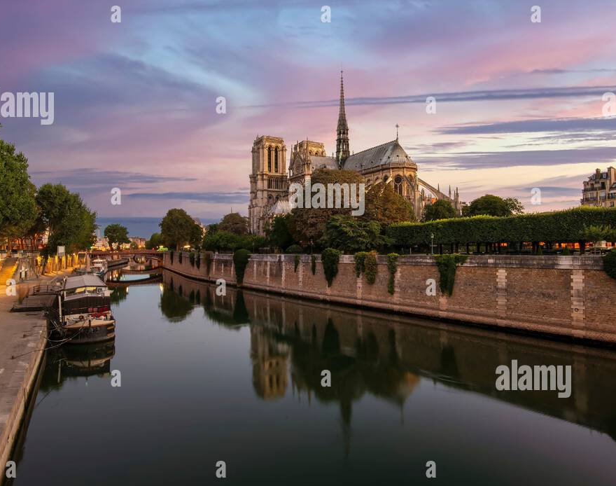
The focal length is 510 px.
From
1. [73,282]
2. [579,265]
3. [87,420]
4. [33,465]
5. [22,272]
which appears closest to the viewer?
[33,465]

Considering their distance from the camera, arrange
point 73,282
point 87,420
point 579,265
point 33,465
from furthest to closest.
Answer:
1. point 73,282
2. point 579,265
3. point 87,420
4. point 33,465

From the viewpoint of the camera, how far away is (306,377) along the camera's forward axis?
21.9 meters

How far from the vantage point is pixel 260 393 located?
19389 millimetres

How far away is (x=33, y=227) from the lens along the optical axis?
201 ft

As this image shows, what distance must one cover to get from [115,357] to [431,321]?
18752 mm

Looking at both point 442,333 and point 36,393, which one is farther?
point 442,333

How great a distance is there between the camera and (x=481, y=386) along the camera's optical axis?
1925 cm

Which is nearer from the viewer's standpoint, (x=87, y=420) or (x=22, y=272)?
(x=87, y=420)

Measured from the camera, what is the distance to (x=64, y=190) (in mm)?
61039

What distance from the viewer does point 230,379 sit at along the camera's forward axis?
2135 cm

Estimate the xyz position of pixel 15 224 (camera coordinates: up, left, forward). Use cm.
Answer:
(154, 2386, 4261)

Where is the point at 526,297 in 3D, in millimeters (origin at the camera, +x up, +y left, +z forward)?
(-2890, -11544, 26501)

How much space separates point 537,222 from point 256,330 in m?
18.9

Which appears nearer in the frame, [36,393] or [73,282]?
[36,393]

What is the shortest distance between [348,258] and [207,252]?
39317 mm

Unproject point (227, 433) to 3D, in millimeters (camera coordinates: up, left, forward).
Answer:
(-5517, 2302, 15074)

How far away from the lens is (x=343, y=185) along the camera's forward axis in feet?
164

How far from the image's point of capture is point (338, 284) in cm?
4291

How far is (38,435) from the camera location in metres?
14.7

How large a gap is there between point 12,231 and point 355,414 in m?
45.1

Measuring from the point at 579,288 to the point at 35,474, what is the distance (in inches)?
893

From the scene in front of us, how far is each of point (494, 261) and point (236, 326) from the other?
1762cm
